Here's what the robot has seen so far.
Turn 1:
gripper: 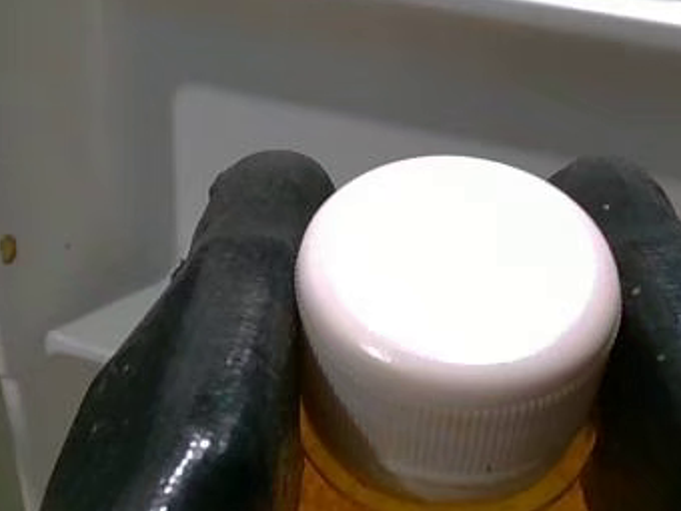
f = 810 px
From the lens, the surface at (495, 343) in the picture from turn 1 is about 63 millimeters away.
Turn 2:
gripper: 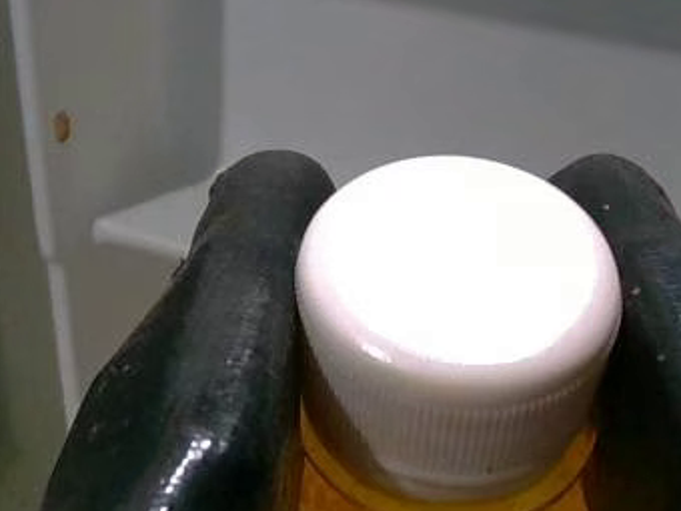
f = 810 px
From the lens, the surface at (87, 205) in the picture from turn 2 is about 398 millimeters away.
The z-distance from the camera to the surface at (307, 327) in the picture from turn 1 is 68 millimeters.
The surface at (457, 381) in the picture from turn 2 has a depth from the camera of 62 millimeters.
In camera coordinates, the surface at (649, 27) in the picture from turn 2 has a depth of 311 millimeters.
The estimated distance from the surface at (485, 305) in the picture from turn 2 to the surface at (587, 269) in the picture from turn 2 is 10 millimeters.
